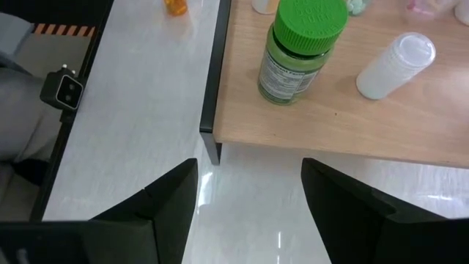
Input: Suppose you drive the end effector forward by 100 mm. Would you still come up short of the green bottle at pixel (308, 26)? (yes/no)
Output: No.
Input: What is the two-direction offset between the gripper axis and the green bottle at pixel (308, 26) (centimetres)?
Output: Right 3.4 cm; up 6.4 cm.
